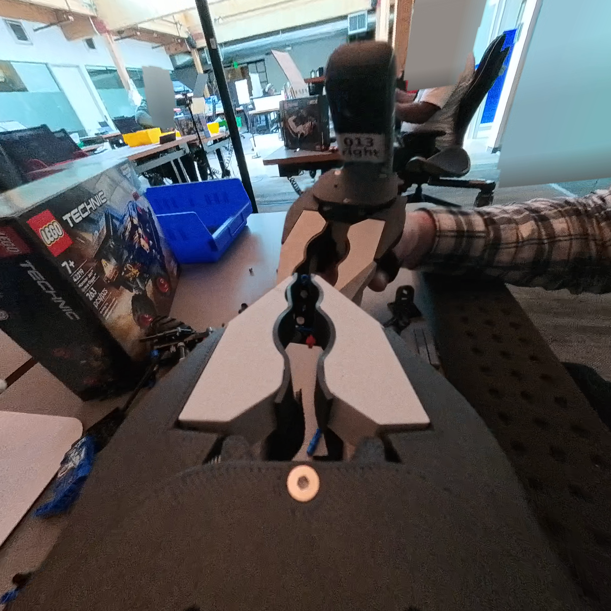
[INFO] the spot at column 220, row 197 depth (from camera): 61 cm.
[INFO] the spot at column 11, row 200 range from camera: 21 cm.
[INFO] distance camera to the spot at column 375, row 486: 5 cm.
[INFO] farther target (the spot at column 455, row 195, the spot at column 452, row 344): The spot at column 455, row 195.
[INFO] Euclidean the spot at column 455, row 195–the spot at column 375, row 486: 284 cm.
